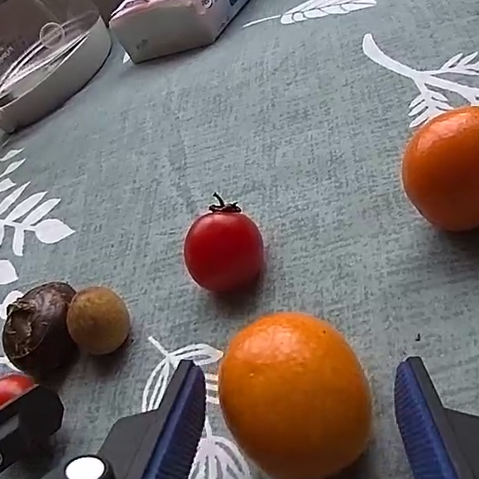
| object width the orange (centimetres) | 3.5 |
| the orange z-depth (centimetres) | 10.8 |
